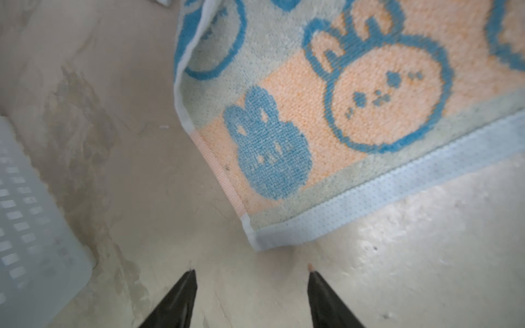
To line up with the gripper, the bunny towel near 341,103 should be shifted sideways, as seen in the image, to the left.
To align with the gripper, the white perforated plastic basket near 44,260 must be shifted in the image frame to the right.
Toward the bunny towel near 341,103, the white perforated plastic basket near 44,260 must move in the image in this vertical direction: up.
Pushing the white perforated plastic basket near 44,260 to the bunny towel near 341,103 moves it, in depth from the camera, closer
